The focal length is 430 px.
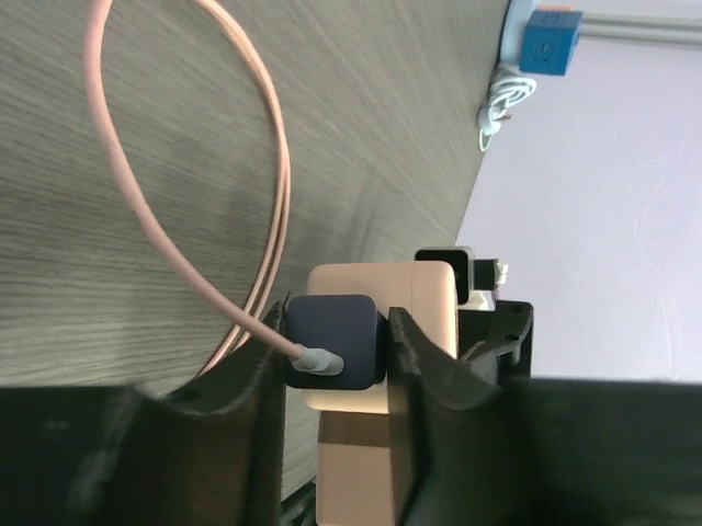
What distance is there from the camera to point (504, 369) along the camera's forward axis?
241mm

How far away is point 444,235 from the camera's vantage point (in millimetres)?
611

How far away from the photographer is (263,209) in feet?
0.71

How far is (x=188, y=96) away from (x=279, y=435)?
0.402 ft

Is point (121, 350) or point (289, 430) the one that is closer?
point (121, 350)

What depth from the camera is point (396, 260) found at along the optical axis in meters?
0.44

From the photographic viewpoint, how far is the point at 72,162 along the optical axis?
12.6 cm

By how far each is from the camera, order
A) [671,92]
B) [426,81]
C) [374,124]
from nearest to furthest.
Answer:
[374,124] → [426,81] → [671,92]

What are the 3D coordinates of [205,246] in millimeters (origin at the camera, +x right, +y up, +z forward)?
(-64, 8, 187)

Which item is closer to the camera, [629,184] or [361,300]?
[361,300]

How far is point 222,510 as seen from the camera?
2.58 inches

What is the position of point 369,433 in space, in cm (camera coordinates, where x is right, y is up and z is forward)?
(0.7, -6.6, 17.0)

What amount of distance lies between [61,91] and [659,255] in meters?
0.76

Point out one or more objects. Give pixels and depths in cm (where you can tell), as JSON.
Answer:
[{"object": "plug", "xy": [330, 342], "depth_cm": 12.4}, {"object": "pink cable", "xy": [283, 164]}]

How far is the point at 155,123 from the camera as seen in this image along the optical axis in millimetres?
147

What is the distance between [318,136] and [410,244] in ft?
0.82

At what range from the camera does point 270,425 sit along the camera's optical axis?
0.310 feet

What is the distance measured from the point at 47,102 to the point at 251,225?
0.10 meters
